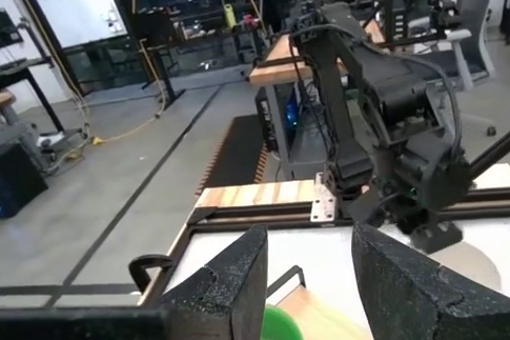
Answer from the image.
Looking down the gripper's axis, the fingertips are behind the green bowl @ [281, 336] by 15.6 cm.
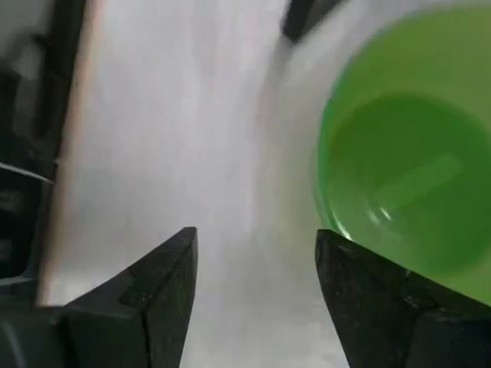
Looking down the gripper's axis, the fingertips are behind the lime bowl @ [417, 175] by 4.8 cm.
